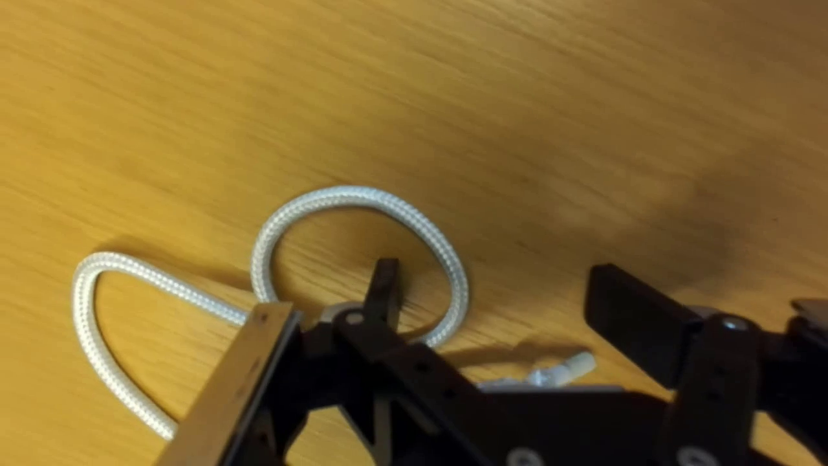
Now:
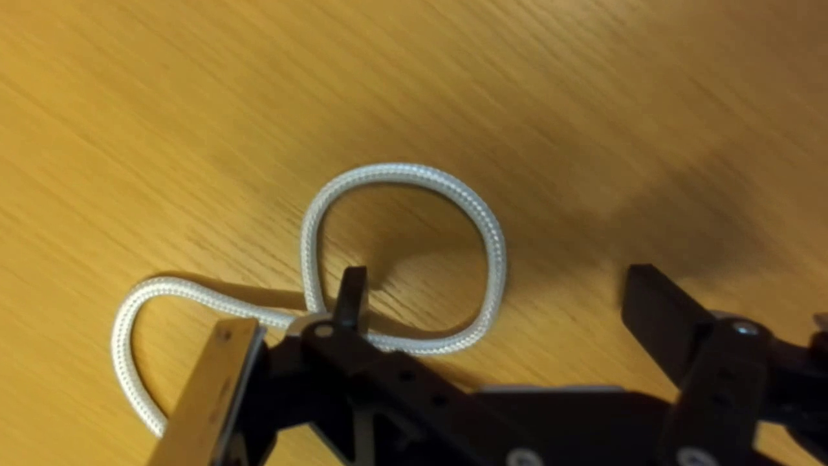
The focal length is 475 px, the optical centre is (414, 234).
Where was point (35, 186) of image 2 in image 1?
out of view
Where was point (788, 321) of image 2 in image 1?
[749, 188]
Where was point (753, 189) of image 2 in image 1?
[667, 55]
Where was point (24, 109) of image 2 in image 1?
out of view
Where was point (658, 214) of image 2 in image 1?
[574, 108]
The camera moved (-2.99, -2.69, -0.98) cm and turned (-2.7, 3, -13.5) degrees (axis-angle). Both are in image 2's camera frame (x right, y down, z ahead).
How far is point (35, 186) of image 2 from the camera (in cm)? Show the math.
Match in image 1: out of view, so can't triangulate
Depth by eye ~ 17.0 cm
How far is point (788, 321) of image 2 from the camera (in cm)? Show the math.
Match in image 1: (749, 188)
Lens distortion: small
Without the rotation = (749, 188) rotated by (2.7, -3, 13.5) degrees = (718, 242)
Parallax in y = 242 - 321 = -79 px
Pixels from centre = 242 - 234 = 8 px
Depth = (focal length * move down - pixels from centre * move ahead) / parallax = (475 * (-2.69) - 8 * (-0.98)) / (-79) = (-1277.75 - (-7.84)) / (-79) = -1269.91 / (-79) = 16.1 cm
